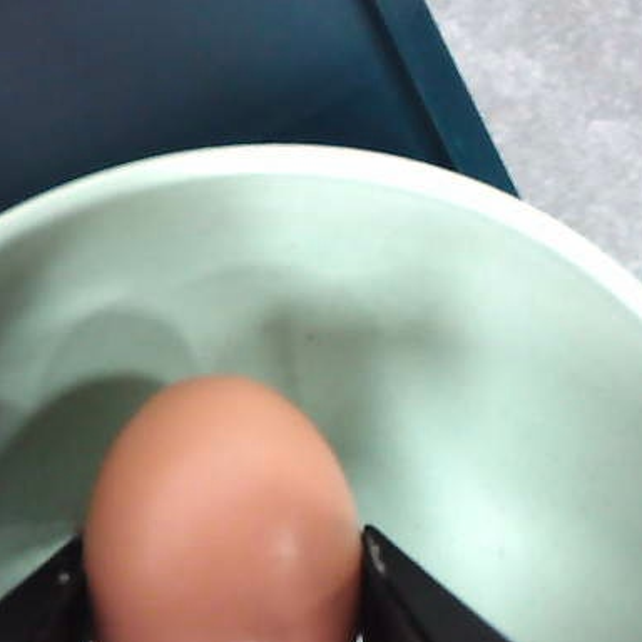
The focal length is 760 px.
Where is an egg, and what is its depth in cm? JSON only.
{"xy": [223, 552], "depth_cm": 9.7}
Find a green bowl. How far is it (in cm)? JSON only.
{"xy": [524, 418], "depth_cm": 11.9}
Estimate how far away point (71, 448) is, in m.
0.138
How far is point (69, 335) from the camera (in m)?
0.122
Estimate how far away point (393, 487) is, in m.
0.143
